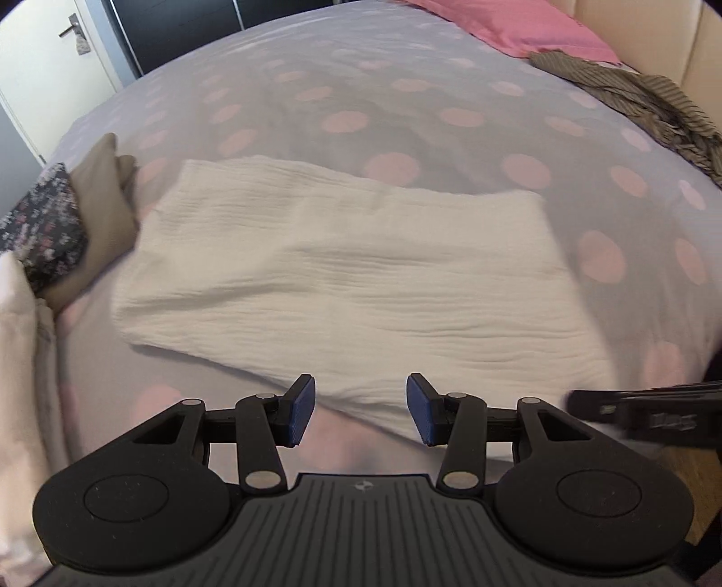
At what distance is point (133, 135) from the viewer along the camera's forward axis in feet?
1.982

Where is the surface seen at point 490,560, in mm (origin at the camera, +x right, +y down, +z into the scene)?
(20, 41, 40)

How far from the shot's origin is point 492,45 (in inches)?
26.36

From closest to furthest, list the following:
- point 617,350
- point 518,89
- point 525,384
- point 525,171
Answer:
1. point 525,384
2. point 617,350
3. point 525,171
4. point 518,89

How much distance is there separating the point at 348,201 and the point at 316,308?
0.125 metres

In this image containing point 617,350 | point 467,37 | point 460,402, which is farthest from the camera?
point 467,37

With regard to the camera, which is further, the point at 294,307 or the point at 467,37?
the point at 467,37

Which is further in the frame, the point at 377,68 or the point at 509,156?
the point at 377,68

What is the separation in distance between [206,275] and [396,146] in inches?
11.85

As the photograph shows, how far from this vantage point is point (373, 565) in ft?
0.134

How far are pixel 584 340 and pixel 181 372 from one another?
355 mm

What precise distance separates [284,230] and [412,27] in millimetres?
944

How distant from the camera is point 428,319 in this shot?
9.88 inches

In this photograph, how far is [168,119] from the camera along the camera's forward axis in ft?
1.971

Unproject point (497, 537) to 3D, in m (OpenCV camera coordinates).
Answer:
(0.023, 0.039, 0.044)

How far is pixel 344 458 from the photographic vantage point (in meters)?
0.244

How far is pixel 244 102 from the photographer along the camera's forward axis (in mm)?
567

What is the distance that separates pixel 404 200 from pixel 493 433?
0.283 m

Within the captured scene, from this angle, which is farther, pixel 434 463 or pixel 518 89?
pixel 518 89

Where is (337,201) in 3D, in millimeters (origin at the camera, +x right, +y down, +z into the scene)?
(-26, -106, 331)

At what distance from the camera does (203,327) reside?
0.282 meters

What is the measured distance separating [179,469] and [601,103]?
0.854m

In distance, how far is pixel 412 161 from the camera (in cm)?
40.5
